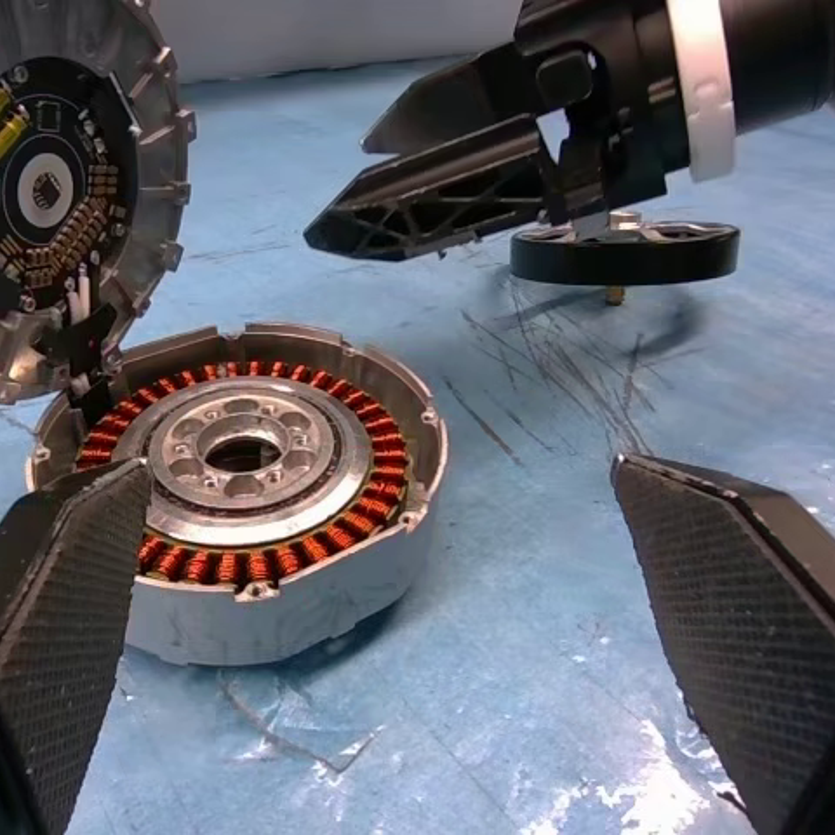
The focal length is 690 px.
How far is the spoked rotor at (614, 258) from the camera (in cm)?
24.6
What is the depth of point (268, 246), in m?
0.317
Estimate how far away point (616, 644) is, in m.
0.147
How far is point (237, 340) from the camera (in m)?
0.189
